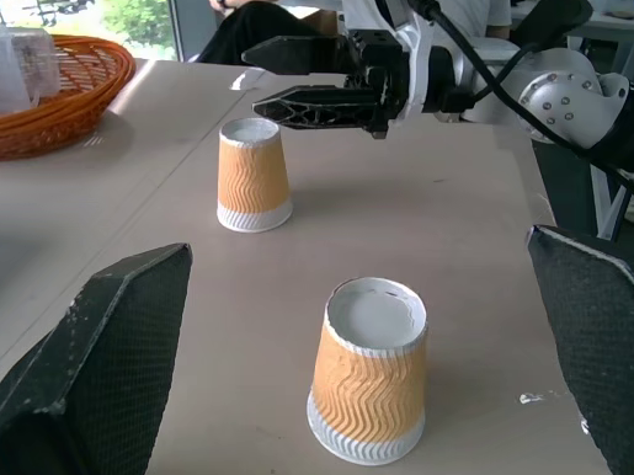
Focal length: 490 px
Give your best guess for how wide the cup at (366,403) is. 56 mm.
